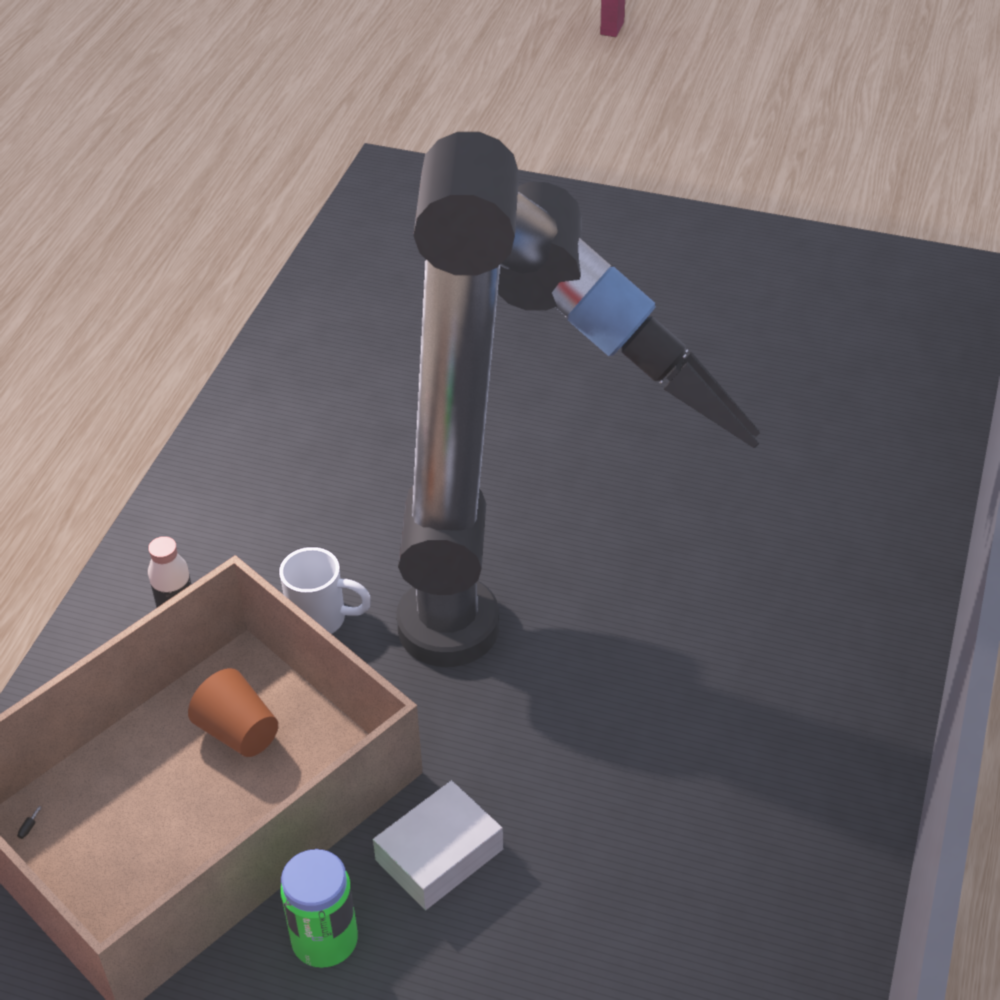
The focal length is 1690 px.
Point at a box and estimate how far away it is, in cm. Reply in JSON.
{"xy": [438, 844], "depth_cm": 171.8}
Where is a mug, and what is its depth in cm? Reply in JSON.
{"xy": [320, 587], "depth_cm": 190.9}
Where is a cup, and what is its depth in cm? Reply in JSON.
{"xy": [233, 713], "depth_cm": 180.5}
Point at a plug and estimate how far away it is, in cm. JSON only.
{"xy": [28, 824], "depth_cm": 177.7}
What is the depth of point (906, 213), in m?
3.55
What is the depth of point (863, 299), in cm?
237.7
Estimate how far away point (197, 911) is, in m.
1.64
